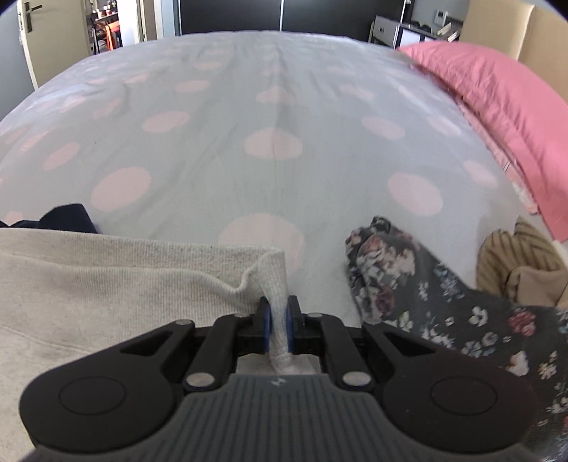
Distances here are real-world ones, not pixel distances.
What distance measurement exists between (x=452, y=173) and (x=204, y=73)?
52.2cm

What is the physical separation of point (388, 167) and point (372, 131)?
0.289 ft

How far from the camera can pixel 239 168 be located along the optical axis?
0.28 metres

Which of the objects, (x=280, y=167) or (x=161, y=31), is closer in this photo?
(x=280, y=167)

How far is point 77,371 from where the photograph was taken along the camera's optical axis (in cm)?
4.8

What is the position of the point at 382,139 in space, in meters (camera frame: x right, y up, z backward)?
(0.148, 0.145, -0.345)

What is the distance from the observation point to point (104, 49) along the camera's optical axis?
2.21 metres

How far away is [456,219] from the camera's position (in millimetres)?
260

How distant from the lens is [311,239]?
229mm

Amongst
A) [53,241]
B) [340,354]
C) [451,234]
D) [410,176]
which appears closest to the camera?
[340,354]

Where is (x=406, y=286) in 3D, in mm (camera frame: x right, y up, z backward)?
(89, -32, -172)

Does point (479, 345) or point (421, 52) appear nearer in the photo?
point (479, 345)

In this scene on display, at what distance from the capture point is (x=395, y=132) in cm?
36.7

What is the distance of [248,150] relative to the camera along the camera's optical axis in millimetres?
301

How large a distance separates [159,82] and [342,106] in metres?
0.38

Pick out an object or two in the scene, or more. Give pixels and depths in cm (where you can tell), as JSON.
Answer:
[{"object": "pink pillow", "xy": [497, 106]}, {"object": "dark floral garment", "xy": [425, 295], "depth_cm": 18.8}]

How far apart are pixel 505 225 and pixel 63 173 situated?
607 mm

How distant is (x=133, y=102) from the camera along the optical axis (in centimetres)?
38.9
